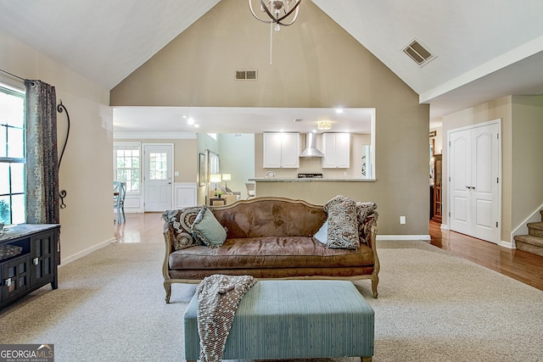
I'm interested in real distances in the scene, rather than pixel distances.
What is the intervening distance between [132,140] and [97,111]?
4477 millimetres

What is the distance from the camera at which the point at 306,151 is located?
774cm

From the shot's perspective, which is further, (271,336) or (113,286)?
(113,286)

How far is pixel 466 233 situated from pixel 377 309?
4071 millimetres

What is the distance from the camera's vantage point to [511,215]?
448 centimetres

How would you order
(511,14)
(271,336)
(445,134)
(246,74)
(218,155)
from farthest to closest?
(218,155)
(445,134)
(246,74)
(511,14)
(271,336)

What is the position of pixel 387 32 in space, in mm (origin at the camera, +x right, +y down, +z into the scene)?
(1653, -2119, 4062)

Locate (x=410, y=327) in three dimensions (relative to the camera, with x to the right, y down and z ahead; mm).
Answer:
(1035, 1096, 2125)

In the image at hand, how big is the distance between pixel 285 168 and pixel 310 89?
341 centimetres

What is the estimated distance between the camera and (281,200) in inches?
131

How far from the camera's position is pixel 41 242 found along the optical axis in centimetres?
269

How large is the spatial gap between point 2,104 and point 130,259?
2227mm

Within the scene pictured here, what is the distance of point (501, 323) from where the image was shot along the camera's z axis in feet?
7.18

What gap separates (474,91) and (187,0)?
14.5ft

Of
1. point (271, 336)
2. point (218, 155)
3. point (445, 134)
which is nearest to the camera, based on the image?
point (271, 336)

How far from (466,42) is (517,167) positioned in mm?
2396

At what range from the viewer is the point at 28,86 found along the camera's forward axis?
117 inches

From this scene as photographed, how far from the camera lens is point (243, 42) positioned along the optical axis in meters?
4.71

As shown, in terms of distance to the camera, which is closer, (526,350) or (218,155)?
(526,350)

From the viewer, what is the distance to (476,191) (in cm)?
514

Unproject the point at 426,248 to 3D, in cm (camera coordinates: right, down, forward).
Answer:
(237, 104, 436)

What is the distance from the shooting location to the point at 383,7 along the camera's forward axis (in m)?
3.70

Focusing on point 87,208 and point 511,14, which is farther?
point 87,208
